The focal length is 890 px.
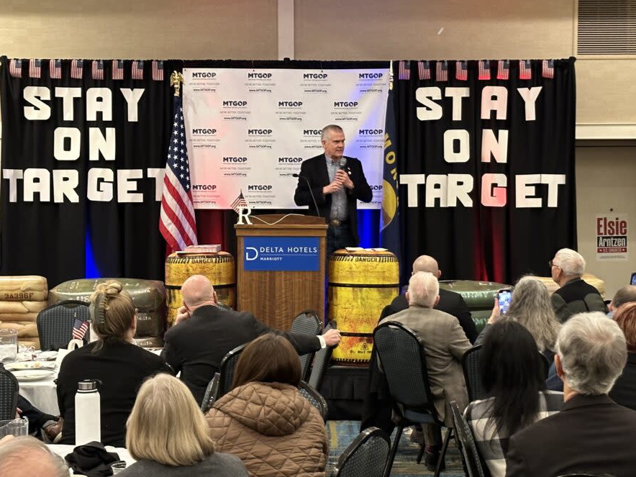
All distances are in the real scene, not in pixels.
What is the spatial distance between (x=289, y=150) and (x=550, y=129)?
2.58m

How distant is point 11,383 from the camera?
3935 millimetres

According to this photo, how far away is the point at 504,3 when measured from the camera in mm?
9185

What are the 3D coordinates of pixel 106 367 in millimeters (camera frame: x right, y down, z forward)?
(-899, 547, 3803)

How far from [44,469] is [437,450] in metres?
4.18

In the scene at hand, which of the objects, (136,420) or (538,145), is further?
(538,145)

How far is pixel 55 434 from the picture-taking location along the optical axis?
4.47 m

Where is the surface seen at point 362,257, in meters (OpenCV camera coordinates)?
(0.36, 0.16, 7.16)

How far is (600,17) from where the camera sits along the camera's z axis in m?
9.19

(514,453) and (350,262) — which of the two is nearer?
(514,453)

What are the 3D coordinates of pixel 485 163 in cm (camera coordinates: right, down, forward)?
(167, -74, 885)

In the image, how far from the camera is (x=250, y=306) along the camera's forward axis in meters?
7.06

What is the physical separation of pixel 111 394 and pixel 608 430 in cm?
213

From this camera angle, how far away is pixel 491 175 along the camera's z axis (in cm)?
885

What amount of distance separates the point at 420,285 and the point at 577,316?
2410mm

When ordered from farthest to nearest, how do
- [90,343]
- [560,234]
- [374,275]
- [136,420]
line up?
[560,234] > [374,275] > [90,343] > [136,420]

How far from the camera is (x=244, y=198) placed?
28.8 ft

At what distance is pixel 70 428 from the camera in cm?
375

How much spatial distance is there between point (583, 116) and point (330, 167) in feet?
9.48

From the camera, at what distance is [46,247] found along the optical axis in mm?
8850

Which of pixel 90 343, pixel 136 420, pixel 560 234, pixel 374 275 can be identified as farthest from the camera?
pixel 560 234

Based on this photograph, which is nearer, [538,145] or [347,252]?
[347,252]

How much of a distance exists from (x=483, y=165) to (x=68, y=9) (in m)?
4.48
